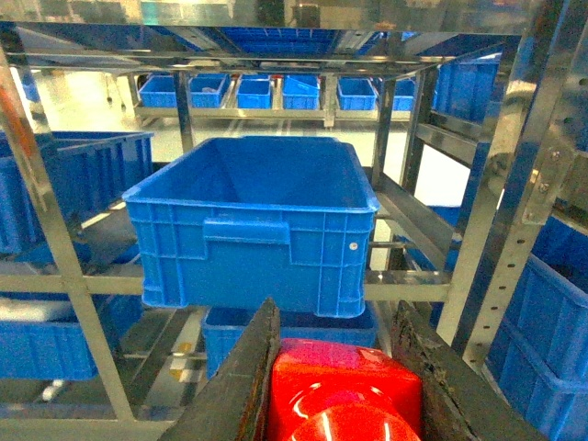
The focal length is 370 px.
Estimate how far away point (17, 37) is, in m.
0.496
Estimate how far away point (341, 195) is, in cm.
83.4
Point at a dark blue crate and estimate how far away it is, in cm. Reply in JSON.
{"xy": [253, 225], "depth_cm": 44.7}
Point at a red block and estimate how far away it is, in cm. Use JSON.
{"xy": [342, 391], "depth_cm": 7.3}
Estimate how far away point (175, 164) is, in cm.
62.5
